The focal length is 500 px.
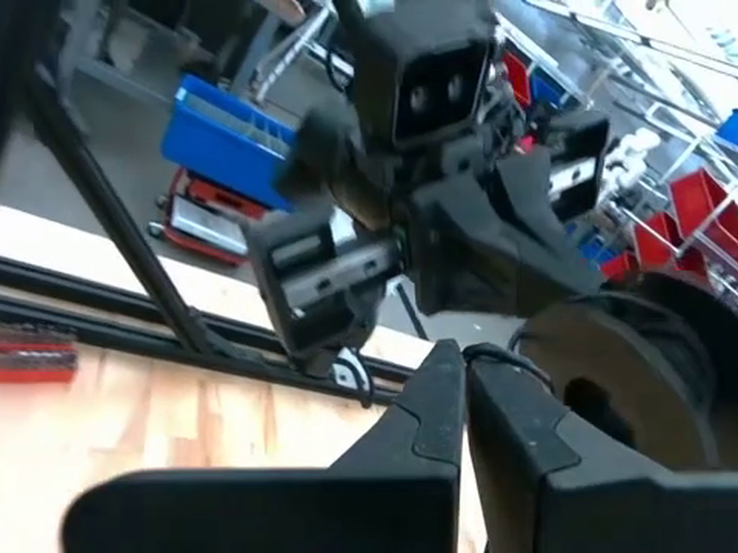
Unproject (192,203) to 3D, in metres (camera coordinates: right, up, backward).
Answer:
(-0.705, 0.295, -2.087)

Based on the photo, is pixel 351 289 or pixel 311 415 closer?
pixel 351 289

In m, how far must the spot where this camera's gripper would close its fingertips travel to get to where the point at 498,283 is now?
0.09

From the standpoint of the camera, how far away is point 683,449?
11.3cm

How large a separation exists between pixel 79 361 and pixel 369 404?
1.091 ft

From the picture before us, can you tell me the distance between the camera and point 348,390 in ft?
2.10

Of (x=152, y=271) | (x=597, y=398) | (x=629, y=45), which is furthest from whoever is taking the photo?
(x=629, y=45)

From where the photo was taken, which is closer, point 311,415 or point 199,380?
point 199,380

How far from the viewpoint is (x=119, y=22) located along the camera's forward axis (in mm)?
2679

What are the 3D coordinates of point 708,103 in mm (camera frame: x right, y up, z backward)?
(3064, 1569, -4193)

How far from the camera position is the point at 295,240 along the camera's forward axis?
184 millimetres

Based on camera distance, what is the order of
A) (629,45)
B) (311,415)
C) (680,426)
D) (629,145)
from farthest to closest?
1. (629,45)
2. (629,145)
3. (311,415)
4. (680,426)

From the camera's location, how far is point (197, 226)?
1.99 m

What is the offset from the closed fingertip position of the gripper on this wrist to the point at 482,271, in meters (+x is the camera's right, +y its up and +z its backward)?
(0.023, 0.021, -0.085)

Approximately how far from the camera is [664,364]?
121 mm

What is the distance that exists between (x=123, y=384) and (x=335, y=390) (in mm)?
242

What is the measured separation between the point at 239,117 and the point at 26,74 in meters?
1.71

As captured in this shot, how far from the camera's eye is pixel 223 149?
1.83m

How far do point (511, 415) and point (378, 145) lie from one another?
16.8 cm

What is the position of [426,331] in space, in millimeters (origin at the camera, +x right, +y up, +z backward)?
(317, -295, -2680)

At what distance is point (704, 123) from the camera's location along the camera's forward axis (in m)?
4.21

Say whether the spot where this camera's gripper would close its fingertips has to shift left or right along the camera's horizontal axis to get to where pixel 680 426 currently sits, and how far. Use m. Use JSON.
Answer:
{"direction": "right", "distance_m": 0.054}

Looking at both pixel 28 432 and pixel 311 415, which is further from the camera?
pixel 311 415

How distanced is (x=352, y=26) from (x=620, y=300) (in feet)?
0.48

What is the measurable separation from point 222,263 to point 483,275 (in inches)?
78.20

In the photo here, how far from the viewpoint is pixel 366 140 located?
0.23m

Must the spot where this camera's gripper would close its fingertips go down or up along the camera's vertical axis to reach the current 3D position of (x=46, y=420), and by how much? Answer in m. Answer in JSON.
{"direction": "down", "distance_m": 0.098}
